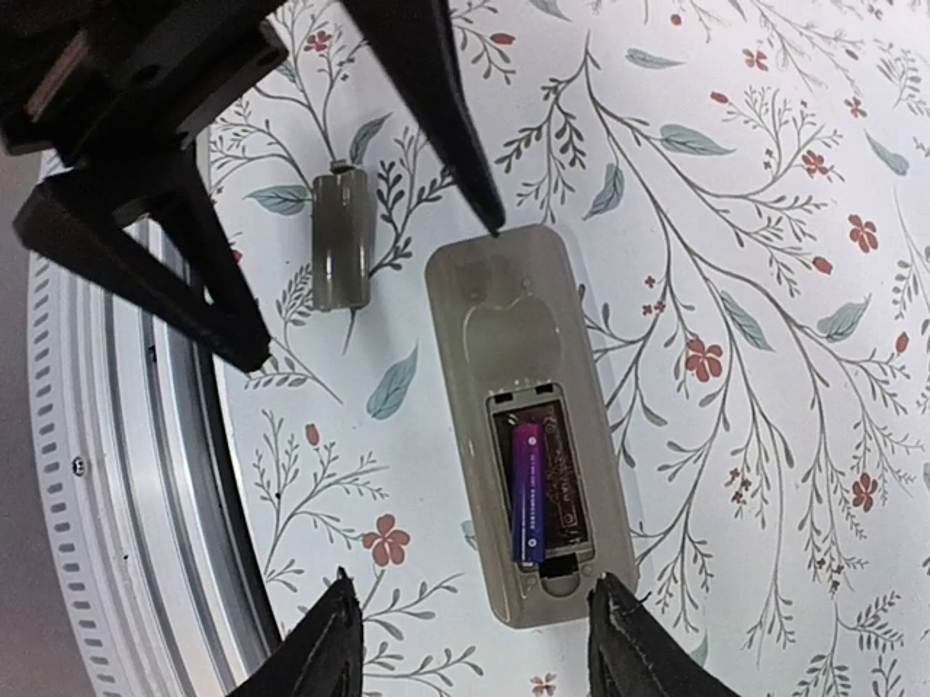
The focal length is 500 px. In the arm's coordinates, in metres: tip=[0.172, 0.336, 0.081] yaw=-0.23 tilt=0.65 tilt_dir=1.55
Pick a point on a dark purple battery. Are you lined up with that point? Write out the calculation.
Dark purple battery: at (528, 490)
Spot straight below the gripper: (500, 546)
Gap right in the image: about 0.009 m
Gap up in the image: about 0.019 m
Image right, in the arm's axes = (cos(yaw), sin(yaw)) = (cos(-0.23), sin(-0.23)) = (0.974, -0.228)
Image up, in the arm's axes = (-sin(yaw), cos(yaw)) = (0.228, 0.974)
Move = gap right * image right + gap up * image up = 0.009 * (0.974, -0.228) + 0.019 * (0.228, 0.974) = (0.013, 0.016) m
Target = tip + move = (0.172, 0.336) + (0.013, 0.016) = (0.185, 0.352) m
Distance to move = sqrt(0.013^2 + 0.016^2) = 0.021 m
Lined up (within 0.02 m)? 0.021 >= 0.02, so no
